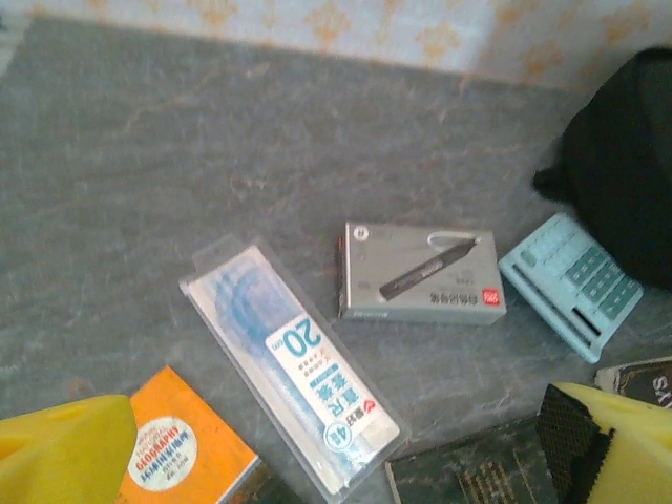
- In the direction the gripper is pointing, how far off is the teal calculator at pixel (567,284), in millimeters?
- 286 millimeters in the pointing direction.
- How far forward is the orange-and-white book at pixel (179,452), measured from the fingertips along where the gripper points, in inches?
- I'd say 5.6 inches.
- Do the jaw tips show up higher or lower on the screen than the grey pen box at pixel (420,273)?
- In the picture, the jaw tips appear lower than the grey pen box at pixel (420,273).
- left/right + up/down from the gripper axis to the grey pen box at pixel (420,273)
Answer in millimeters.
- To line the gripper up with the grey pen box at pixel (420,273) in its own frame, it should move 76 millimeters to the right and 108 millimeters down.
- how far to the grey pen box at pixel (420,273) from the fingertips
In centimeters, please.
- It measures 29.3 centimeters.
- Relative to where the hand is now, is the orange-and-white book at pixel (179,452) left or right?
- The orange-and-white book at pixel (179,452)? left.
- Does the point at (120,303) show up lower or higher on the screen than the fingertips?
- In the shot, the point at (120,303) appears higher than the fingertips.
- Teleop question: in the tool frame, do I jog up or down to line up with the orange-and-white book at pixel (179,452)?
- Move down.
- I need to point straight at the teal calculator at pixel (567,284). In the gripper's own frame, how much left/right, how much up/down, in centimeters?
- Shift 22.8 centimeters to the right and 13.2 centimeters down.
